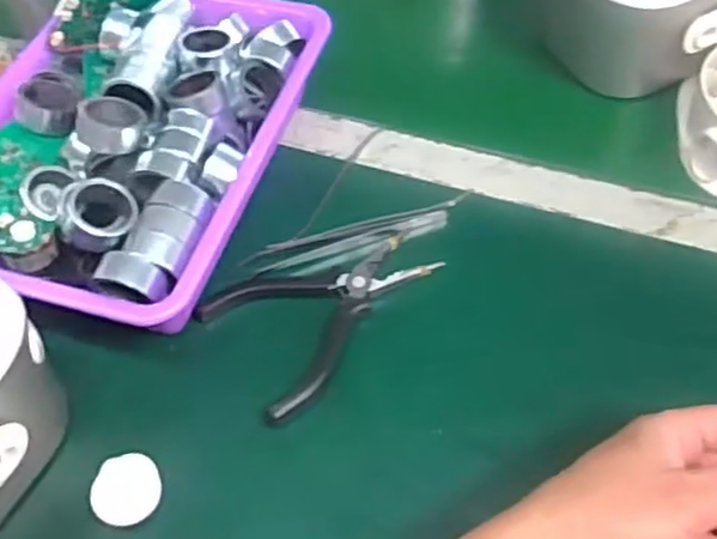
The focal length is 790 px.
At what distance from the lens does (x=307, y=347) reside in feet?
1.61

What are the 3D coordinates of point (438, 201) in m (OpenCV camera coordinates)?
(0.057, -0.048, 0.553)

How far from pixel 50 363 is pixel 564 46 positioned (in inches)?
18.14

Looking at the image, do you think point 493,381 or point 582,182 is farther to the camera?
point 582,182

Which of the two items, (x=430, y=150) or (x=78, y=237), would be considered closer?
(x=78, y=237)

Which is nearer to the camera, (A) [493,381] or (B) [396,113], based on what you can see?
(A) [493,381]

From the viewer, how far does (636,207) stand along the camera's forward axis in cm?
54.6

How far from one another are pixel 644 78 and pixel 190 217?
0.37 metres

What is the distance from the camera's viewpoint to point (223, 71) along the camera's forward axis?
54.0 centimetres

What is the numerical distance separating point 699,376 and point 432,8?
47.5 centimetres

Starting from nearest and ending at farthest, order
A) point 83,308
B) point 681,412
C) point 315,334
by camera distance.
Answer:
point 681,412, point 83,308, point 315,334

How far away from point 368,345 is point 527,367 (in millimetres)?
98

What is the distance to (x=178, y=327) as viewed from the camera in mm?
504

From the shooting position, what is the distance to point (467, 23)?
77.2 centimetres

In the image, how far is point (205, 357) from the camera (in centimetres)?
49.7

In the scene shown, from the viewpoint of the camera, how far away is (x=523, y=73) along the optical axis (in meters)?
0.74

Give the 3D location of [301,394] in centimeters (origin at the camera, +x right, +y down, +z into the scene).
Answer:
(-3.3, 7.3, 47.4)

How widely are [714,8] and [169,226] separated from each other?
0.42 m

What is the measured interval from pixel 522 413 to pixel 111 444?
0.783ft

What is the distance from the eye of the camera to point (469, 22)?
77.0 centimetres

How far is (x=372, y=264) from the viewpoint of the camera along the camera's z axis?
0.52 meters

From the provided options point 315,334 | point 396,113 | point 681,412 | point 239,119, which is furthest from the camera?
point 396,113

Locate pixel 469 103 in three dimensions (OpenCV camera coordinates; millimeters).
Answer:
(116, -172, 799)
